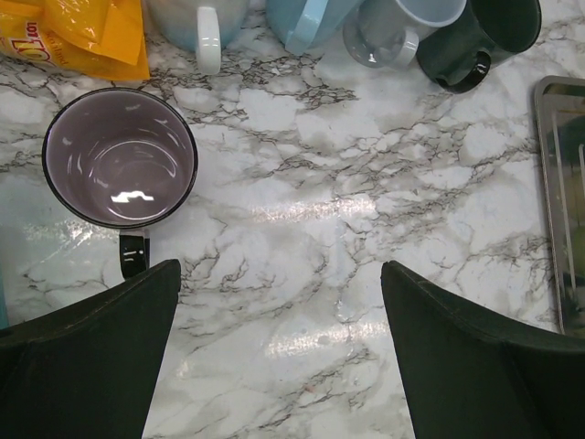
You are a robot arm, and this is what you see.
Input: To switch this shot from landscape to portrait, suppose you rotate it a quarter turn to the left, counterclockwise. Would the dark green mug located at (494, 29) then sit above or below the light blue mug located at (303, 23)?
Output: Above.
Input: Claim one: the dark purple mug located at (121, 162) sits left of the dark green mug located at (494, 29). Claim two: the dark purple mug located at (121, 162) sits right of the dark green mug located at (494, 29). Which claim is false, the first claim or the second claim?
Output: The second claim.
Input: Taking max over x of the image's centre point and the dark purple mug located at (121, 162), which would be picked, the centre or the object?
Output: The centre.
Input: With a gradient filter shading the upper part of the frame, which of the dark green mug located at (494, 29) or the dark purple mug located at (121, 162) receives heavier shading?
Output: The dark green mug.
